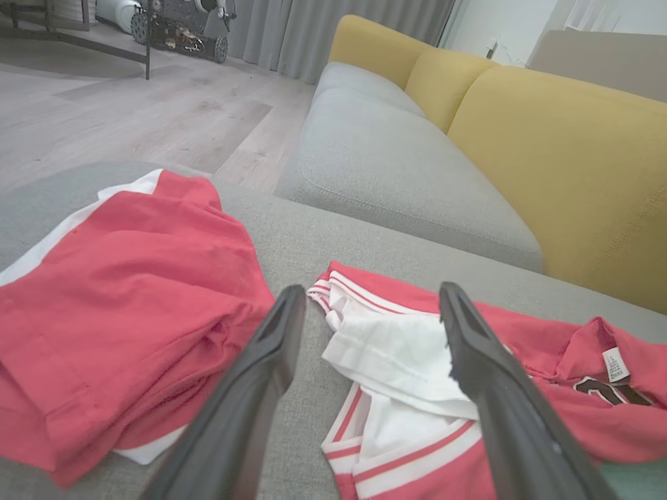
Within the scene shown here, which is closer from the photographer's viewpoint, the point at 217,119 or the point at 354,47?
the point at 217,119

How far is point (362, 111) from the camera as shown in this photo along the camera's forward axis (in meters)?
1.067

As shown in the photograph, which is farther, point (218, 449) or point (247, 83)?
point (247, 83)

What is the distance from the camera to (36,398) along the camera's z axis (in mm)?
141

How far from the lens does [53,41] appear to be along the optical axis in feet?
6.639

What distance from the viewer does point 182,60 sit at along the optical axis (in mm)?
2601

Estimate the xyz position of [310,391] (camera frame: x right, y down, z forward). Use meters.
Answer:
(-0.014, 0.088, 0.209)

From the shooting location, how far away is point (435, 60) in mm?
1985

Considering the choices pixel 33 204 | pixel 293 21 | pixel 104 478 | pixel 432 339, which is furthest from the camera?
pixel 293 21

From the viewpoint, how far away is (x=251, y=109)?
2056 millimetres

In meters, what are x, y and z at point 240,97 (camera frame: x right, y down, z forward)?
(-0.576, -0.951, 2.215)

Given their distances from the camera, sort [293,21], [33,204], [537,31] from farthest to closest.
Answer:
[293,21] → [537,31] → [33,204]

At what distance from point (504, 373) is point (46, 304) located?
0.675 feet

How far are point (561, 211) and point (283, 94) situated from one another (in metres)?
2.395

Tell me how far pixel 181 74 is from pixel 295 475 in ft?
8.393

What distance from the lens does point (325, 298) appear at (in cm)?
27.3

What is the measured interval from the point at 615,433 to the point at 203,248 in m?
0.308

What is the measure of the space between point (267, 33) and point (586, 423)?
3.788 m

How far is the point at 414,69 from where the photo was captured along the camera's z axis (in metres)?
2.431

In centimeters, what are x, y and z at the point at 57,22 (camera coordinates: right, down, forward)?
(-181.6, -150.0, 236.5)

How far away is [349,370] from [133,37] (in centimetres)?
343.1

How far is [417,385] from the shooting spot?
0.205 metres

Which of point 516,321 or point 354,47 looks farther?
point 354,47
